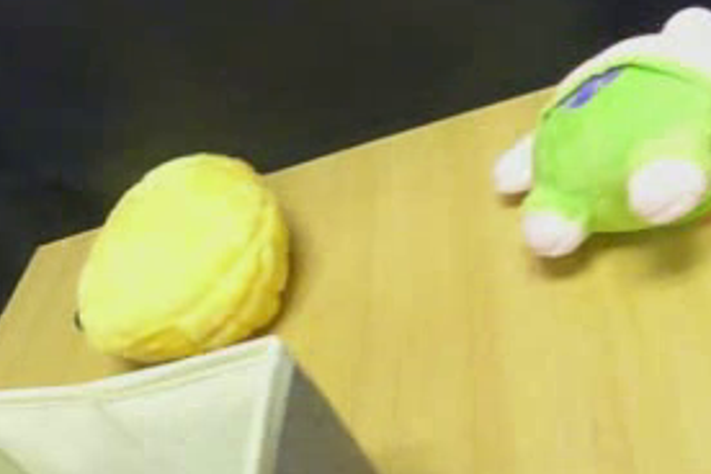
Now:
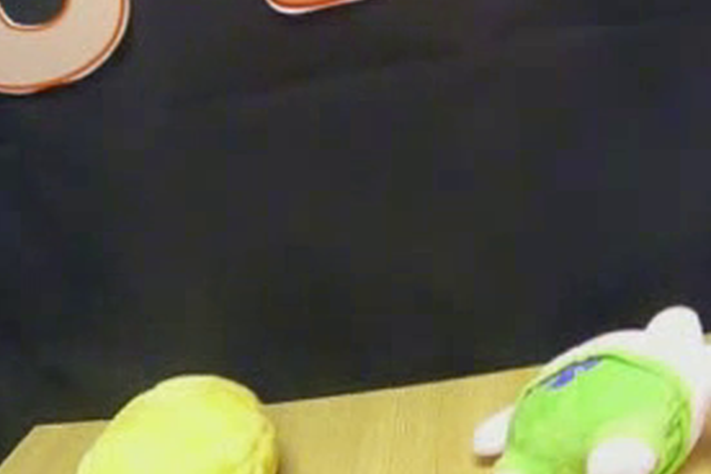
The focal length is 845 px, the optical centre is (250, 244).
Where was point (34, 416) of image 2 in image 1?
[39, 230]
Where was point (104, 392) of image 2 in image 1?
[99, 192]
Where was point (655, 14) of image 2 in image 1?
out of view
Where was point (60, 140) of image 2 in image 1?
out of view
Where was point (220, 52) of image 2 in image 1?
out of view
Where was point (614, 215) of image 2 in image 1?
out of view
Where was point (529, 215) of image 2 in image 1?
out of view
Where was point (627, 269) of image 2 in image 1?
out of view
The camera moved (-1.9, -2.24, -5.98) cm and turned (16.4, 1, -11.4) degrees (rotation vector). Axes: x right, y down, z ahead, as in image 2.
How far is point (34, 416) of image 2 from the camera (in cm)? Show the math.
Match in image 1: (39, 230)
Lens distortion: too large to triangulate
Depth ≈ 107.6 cm
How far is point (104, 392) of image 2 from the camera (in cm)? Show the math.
Match in image 1: (99, 192)
Lens distortion: too large to triangulate
Depth ≈ 102.7 cm
